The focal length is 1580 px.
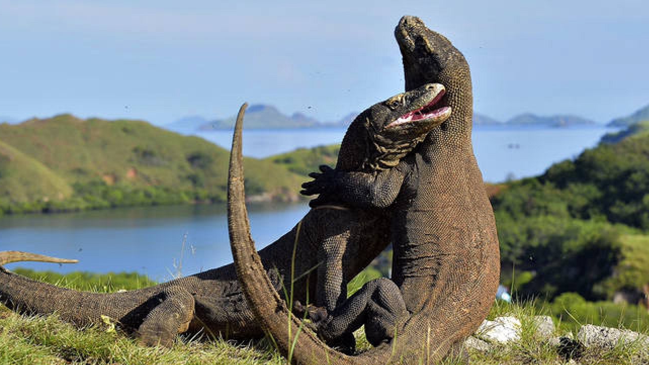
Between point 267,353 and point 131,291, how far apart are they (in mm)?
2013

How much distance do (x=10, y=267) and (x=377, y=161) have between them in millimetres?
53099

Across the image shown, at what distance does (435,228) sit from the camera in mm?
12604

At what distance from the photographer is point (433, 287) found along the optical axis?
12401 mm

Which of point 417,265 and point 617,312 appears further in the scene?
point 617,312

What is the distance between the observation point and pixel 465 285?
12443 mm

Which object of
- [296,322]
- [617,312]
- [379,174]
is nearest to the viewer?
[296,322]

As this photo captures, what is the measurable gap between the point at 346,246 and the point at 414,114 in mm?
1277

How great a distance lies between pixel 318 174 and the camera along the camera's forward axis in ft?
44.6

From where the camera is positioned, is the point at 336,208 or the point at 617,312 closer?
the point at 336,208

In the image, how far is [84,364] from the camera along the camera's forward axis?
1201 centimetres

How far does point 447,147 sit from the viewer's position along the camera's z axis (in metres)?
12.9

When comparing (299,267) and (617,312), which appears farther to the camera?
(617,312)

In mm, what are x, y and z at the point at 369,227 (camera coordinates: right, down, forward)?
(375, 377, 13318)

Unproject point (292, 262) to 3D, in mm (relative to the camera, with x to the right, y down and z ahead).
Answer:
(-265, 653, 12953)

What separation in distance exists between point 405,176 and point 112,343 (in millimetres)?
2734

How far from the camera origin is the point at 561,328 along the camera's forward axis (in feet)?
58.8

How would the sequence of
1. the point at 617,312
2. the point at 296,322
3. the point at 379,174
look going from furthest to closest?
the point at 617,312, the point at 379,174, the point at 296,322

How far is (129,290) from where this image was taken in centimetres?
1445

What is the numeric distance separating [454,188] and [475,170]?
0.53m

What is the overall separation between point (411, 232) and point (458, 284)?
1.93 feet

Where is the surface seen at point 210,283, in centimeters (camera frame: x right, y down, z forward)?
(-102, 91, 1418)

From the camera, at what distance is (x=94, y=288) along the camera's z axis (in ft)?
59.1
